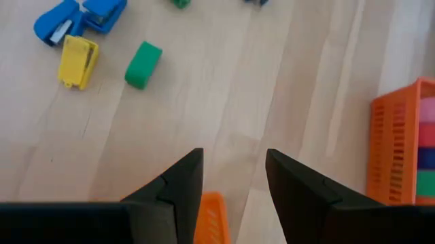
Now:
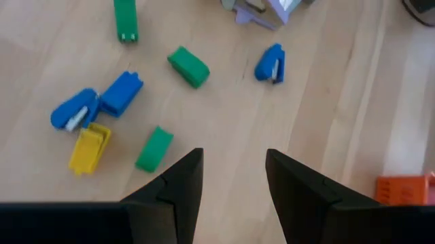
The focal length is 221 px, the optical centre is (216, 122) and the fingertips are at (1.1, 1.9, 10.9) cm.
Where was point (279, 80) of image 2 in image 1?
[266, 0]
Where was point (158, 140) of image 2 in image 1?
[145, 54]
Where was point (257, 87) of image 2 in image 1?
[244, 7]
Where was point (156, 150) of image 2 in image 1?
[144, 64]
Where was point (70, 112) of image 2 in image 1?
[54, 23]
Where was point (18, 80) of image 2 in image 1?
out of view
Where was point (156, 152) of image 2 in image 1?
[145, 66]
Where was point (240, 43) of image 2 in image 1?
out of view
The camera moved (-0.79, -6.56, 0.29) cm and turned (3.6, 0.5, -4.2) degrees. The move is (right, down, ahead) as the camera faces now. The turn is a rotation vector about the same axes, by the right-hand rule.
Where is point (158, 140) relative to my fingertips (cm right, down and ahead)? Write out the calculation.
Same point in image 1: (145, 54)
Lens distortion: small
With the camera's turn undone = (145, 54) rotated by (-3.6, -0.5, 4.2) degrees = (149, 64)
Disparity in y = 64 - 140 = -76 px
Pixels from centre = 64 - 122 = -58 px
Depth = (focal length · move down - pixels from centre · move ahead) / disparity = (221 · (-6.56) - (-58) · 0.29) / (-76) = (-1449.76 - (-16.82)) / (-76) = -1432.94 / (-76) = 18.9 cm
Right of the camera = (x - centre x) · depth / focal length = (158 - 216) · 18.9 / 221 = -5.0 cm
Down from the camera = (y - centre y) · depth / focal length = (140 - 122) · 18.9 / 221 = 1.5 cm
Offset = (right, down, depth) - fingertips = (-5.0, 1.5, 18.9) - (1.1, 1.9, 10.9) = (-6.1, -0.4, 8.0) cm
Would the fingertips close on that exact spot? no
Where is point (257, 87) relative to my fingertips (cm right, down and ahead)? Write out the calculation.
Same point in image 1: (244, 7)
Lens distortion: small
With the camera's turn undone = (244, 7) rotated by (-3.6, -0.5, 4.2) degrees = (249, 26)
Disparity in y = 26 - 87 = -61 px
Pixels from centre = 26 - 122 = -96 px
Depth = (focal length · move down - pixels from centre · move ahead) / disparity = (221 · (-6.56) - (-96) · 0.29) / (-61) = (-1449.76 - (-27.84)) / (-61) = -1421.92 / (-61) = 23.3 cm
Right of the camera = (x - centre x) · depth / focal length = (257 - 216) · 23.3 / 221 = 4.3 cm
Down from the camera = (y - centre y) · depth / focal length = (87 - 122) · 23.3 / 221 = -3.7 cm
Offset = (right, down, depth) - fingertips = (4.3, -3.7, 23.3) - (1.1, 1.9, 10.9) = (3.2, -5.6, 12.4) cm
Would the fingertips close on that exact spot? no
